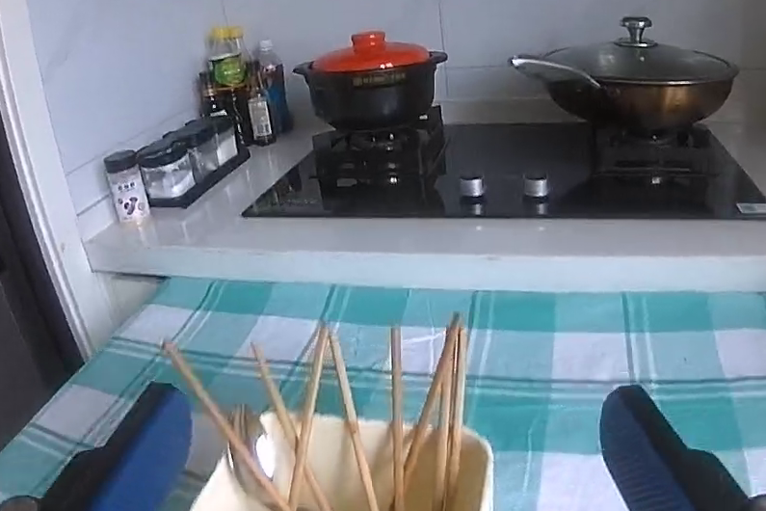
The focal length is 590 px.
Any wok in view? (Y/N) -> Y.
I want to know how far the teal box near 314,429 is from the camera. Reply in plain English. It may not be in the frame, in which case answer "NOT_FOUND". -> NOT_FOUND
Point to the red-lidded pot. It may not be in the frame, in which case answer "NOT_FOUND". -> 374,76
Locate a stove and estimate the distance from the camera (millimetres). It may not be in the frame, in which case answer "NOT_FOUND". -> 509,173, 893 mm
